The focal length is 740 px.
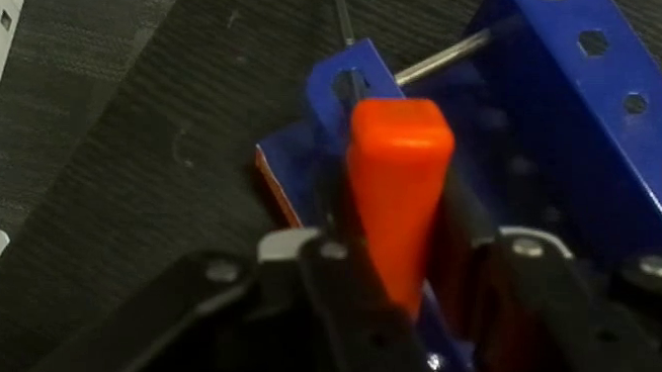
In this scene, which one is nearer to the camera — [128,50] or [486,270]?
[486,270]

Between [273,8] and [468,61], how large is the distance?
8.6cm

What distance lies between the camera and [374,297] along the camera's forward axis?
0.363 feet

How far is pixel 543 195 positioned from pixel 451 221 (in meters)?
0.134

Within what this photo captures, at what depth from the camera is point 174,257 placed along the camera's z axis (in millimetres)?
281

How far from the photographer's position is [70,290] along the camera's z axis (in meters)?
0.275

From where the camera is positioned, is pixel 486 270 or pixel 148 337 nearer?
pixel 148 337

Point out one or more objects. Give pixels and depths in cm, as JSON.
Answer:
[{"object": "handle", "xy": [401, 179], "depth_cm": 15.1}]

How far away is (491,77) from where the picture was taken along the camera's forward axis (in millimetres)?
268

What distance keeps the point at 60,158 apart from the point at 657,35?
120.9 centimetres

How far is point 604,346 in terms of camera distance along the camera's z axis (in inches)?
3.98

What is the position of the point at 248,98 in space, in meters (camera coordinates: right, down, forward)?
(-0.034, -0.036, 0.297)

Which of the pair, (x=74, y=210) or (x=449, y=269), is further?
(x=74, y=210)

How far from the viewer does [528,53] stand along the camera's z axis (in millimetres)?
238

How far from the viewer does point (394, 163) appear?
14.9 cm

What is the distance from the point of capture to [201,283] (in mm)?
119

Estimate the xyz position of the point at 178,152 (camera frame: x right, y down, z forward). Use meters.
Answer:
(-0.061, -0.014, 0.290)

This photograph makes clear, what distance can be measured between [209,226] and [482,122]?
0.361ft
